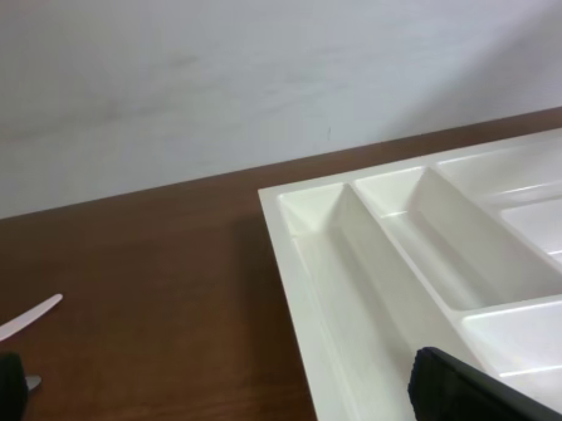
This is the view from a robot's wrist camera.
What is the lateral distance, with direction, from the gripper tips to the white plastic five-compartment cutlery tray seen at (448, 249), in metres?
0.204m to the right.

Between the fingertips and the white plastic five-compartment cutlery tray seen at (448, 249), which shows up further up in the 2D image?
The white plastic five-compartment cutlery tray seen at (448, 249).

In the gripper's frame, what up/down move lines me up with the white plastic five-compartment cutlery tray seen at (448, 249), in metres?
0.107m down.

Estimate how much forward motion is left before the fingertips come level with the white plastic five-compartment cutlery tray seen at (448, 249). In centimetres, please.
24.9cm.

